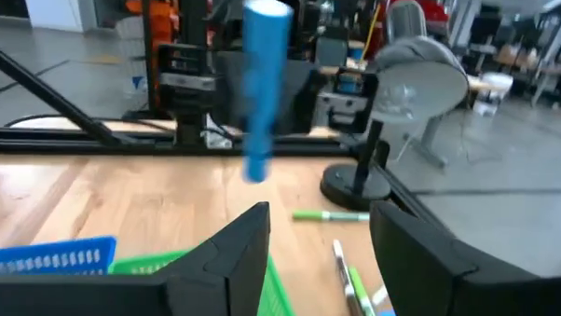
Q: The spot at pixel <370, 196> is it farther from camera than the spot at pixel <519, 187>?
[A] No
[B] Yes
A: [A] No
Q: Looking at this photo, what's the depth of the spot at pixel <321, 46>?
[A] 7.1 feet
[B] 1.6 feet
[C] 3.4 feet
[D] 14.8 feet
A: [A] 7.1 feet
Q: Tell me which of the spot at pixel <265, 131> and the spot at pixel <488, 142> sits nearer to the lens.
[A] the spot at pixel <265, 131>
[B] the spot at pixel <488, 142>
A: [A] the spot at pixel <265, 131>
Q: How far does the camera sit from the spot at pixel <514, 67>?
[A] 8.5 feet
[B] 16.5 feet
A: [B] 16.5 feet
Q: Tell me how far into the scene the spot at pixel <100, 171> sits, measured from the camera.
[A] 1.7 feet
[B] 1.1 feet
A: [A] 1.7 feet
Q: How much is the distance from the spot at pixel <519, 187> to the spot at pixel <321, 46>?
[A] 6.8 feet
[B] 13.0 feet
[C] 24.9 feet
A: [A] 6.8 feet
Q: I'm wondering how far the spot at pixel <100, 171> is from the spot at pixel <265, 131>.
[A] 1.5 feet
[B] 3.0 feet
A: [A] 1.5 feet
